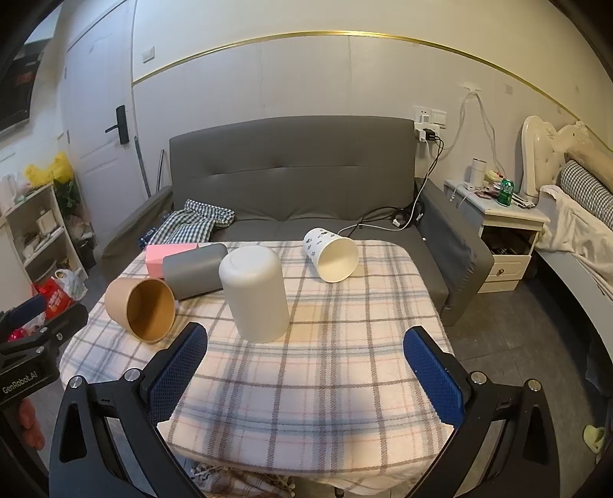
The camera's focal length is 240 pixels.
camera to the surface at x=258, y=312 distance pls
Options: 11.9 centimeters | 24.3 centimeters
24.3 centimeters

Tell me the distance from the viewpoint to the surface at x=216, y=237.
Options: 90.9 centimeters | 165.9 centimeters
90.9 centimeters

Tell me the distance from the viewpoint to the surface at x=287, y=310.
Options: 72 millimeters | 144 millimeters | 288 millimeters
288 millimeters

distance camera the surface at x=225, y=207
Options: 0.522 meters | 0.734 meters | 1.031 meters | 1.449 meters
1.031 meters

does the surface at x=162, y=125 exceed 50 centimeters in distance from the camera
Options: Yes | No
Yes

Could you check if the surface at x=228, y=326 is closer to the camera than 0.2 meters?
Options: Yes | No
No

